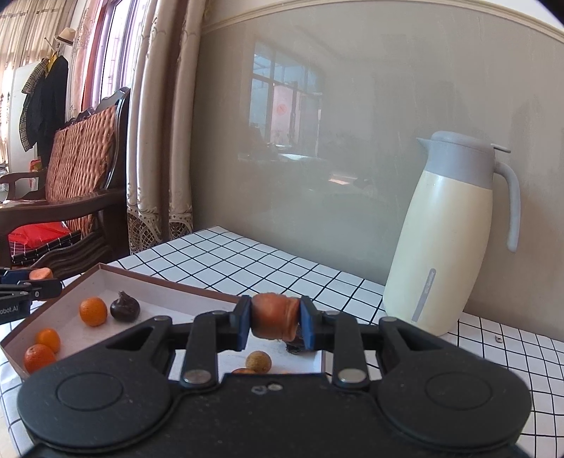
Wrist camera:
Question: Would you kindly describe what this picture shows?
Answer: A black gripper holds a shiny, reddish-orange round object over a tray of fruit on a white table with dark lines, with a cream and grey jug to the right and a wooden armchair and curtains in the background.

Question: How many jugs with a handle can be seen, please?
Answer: There is one jug with a handle.

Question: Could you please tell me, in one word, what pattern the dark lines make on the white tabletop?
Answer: Grid

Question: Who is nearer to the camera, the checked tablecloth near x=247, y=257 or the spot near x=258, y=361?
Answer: the spot near x=258, y=361

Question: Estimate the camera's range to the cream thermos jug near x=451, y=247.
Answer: 0.268 m

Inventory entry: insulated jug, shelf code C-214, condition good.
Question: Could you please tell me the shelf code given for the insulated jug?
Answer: The shelf code for the insulated jug is C-214.

